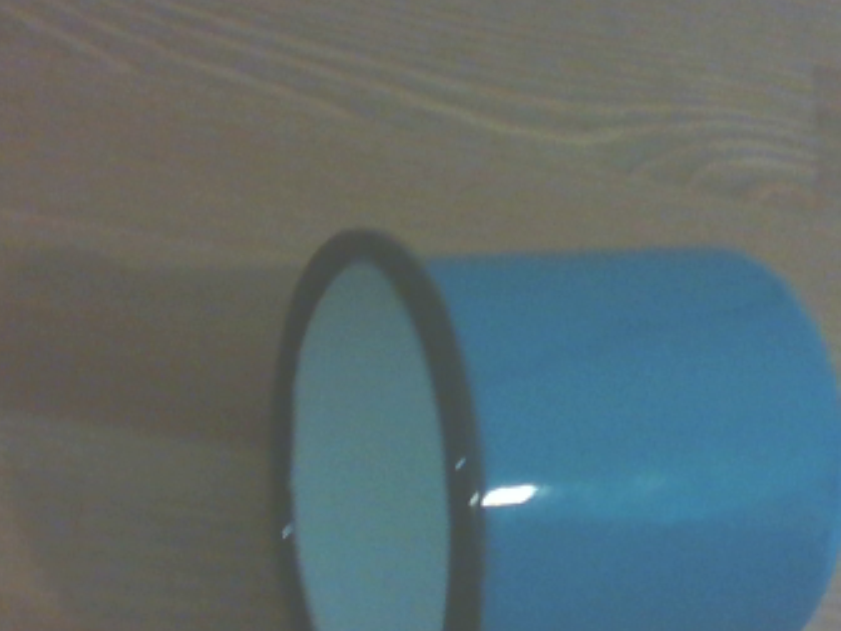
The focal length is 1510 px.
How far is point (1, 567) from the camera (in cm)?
28.4
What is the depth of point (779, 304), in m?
0.262
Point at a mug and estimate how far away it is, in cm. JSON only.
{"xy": [561, 474], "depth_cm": 23.2}
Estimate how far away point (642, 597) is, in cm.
24.1
